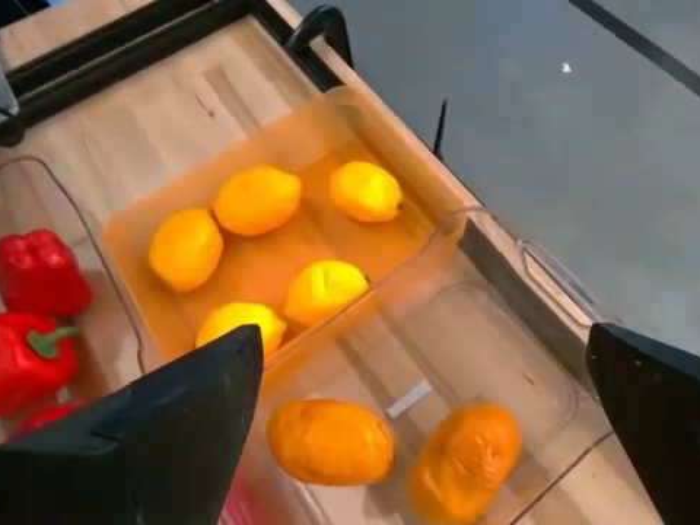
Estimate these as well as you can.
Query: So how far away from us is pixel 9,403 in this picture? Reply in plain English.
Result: Looking through the camera, pixel 9,403 is about 37.7 cm away.
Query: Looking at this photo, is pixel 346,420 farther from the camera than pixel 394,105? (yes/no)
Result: No.
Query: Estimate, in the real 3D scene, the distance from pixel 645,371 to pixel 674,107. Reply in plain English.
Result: A straight line from pixel 645,371 to pixel 674,107 would be 179.3 cm long.
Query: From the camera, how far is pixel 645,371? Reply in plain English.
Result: From the lens, pixel 645,371 is about 8.3 cm away.
